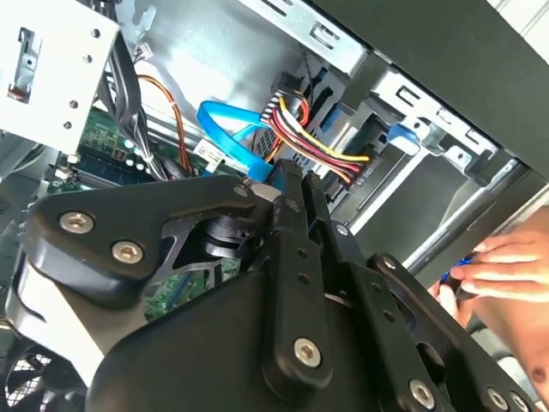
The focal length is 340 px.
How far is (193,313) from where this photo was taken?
67 millimetres

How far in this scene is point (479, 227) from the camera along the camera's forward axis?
19.4 centimetres

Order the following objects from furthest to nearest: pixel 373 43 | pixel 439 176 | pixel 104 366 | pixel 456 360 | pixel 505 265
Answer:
pixel 505 265 > pixel 439 176 > pixel 373 43 > pixel 456 360 > pixel 104 366

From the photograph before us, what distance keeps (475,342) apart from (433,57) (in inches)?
4.18

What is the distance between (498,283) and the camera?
1.359 ft

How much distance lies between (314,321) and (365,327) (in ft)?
0.056

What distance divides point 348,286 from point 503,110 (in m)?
0.121

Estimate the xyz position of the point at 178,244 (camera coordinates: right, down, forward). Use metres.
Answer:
(-0.027, 0.011, 0.096)

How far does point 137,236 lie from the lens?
7.4 cm

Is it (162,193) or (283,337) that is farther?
(162,193)

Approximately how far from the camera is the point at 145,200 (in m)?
0.086

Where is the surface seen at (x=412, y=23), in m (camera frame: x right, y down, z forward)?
(0.053, -0.068, 0.127)

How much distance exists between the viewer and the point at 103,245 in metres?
0.068

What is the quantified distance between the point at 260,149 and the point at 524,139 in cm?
17.5

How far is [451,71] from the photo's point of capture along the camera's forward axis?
140 millimetres

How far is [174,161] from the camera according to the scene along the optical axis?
0.259 metres

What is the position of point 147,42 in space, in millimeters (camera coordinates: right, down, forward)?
(-100, -129, 269)

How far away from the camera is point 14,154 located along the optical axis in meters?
0.245

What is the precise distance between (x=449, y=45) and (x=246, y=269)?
0.385 feet

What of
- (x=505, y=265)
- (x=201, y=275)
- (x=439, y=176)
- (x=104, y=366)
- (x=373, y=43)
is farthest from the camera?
(x=505, y=265)

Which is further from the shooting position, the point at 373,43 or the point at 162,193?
the point at 373,43

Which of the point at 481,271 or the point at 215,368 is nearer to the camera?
the point at 215,368

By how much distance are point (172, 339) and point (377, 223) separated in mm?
238
